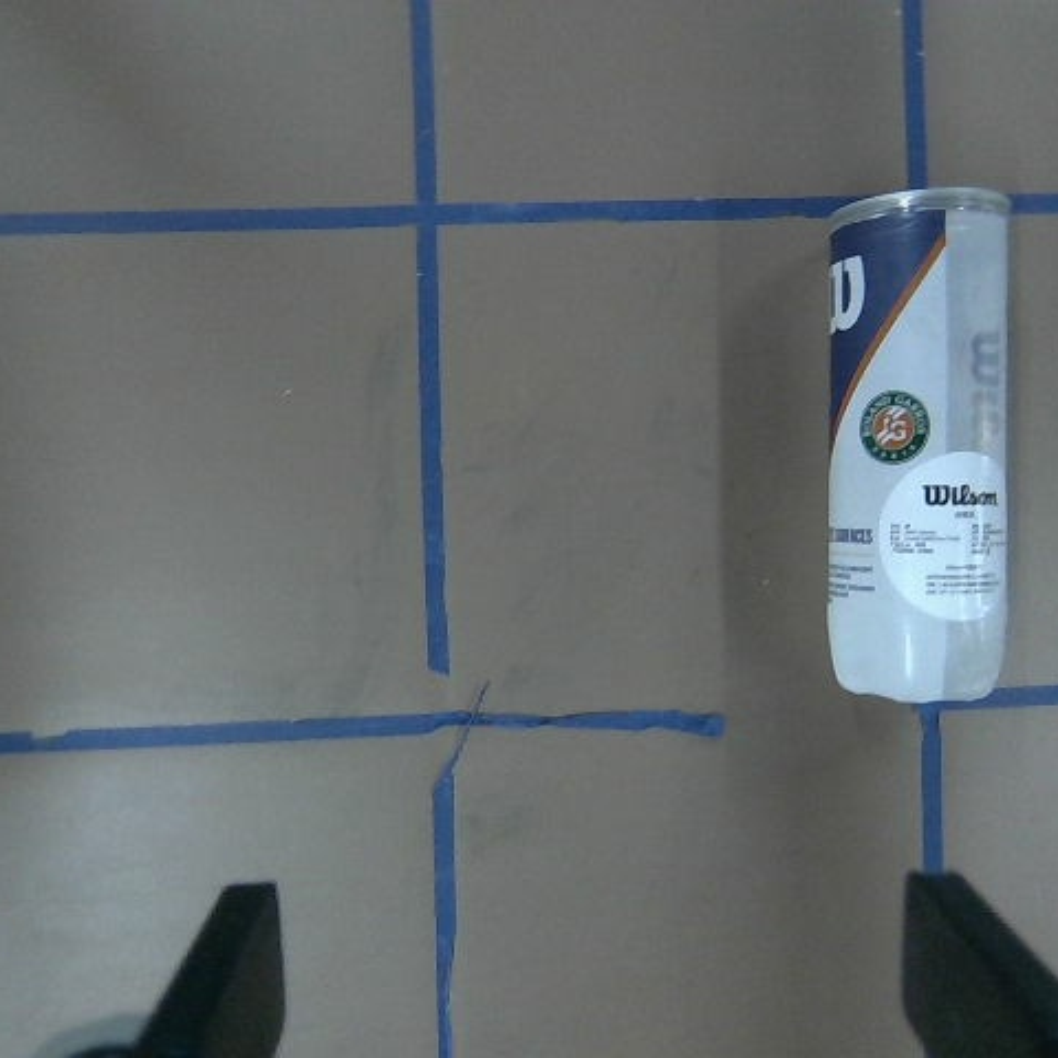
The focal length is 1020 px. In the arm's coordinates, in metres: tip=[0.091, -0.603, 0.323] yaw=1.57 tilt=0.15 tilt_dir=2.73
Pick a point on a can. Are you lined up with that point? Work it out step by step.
Can: pixel (918, 263)
Going straight down, the gripper lands at: (500, 679)
Error right in the picture ≈ 0.173 m
Error up in the picture ≈ 0.174 m
Picture right, in the arm's axes = (cos(yaw), sin(yaw)) = (cos(1.57), sin(1.57)) = (0.001, 1.000)
Picture up, in the arm's axes = (-sin(yaw), cos(yaw)) = (-1.000, 0.001)
Move = error right × picture right + error up × picture up = 0.173 × (0.001, 1.000) + 0.174 × (-1.000, 0.001) = (-0.174, 0.173) m
Goal = tip + move = (0.091, -0.603) + (-0.174, 0.173) = (-0.083, -0.430) m
Length of the move = √((-0.174)² + 0.173²) = 0.245 m
Lined up (within 0.02 m)? 0.245 ≥ 0.02, so no
